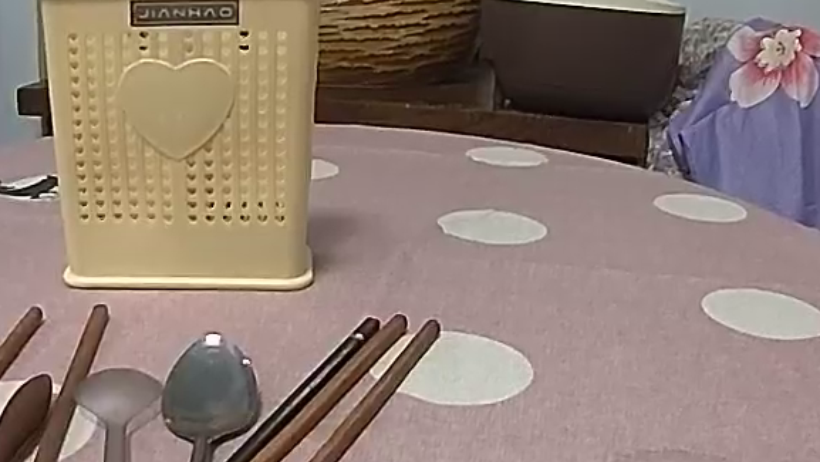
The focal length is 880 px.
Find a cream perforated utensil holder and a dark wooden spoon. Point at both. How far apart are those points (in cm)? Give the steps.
Cream perforated utensil holder: at (185, 135), depth ≈ 42.1 cm
Dark wooden spoon: at (9, 441), depth ≈ 28.3 cm
Gap across the image ≈ 12.6 cm
Depth gap = 42.1 - 28.3 = 13.8 cm
Straight-line distance = sqrt(gap across the image^2 + depth gap^2) = sqrt(12.6^2 + 13.8^2) = 18.7 cm
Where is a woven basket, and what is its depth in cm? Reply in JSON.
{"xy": [400, 14], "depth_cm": 101.1}
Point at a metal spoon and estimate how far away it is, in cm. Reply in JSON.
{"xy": [201, 427], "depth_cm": 31.0}
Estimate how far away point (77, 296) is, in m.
0.434
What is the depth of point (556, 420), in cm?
33.3
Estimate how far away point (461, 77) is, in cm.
113.3
